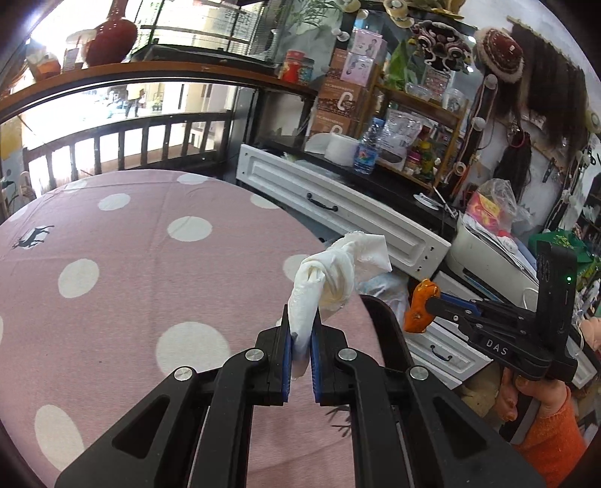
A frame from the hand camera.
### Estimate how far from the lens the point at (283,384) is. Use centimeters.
around 6.8 centimeters

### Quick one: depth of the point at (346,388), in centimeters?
around 6.5 centimeters

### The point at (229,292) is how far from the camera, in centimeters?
around 24.8 centimeters

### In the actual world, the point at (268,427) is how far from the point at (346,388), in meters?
around 0.131 meters

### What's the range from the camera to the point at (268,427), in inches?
around 5.7 inches

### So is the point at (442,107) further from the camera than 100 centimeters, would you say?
nope

